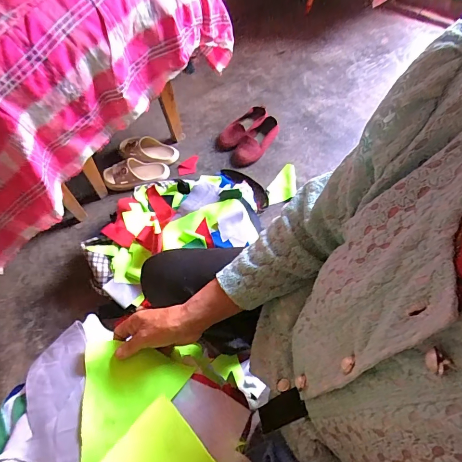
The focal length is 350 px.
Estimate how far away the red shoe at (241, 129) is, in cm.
128.6
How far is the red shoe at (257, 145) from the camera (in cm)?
123.1
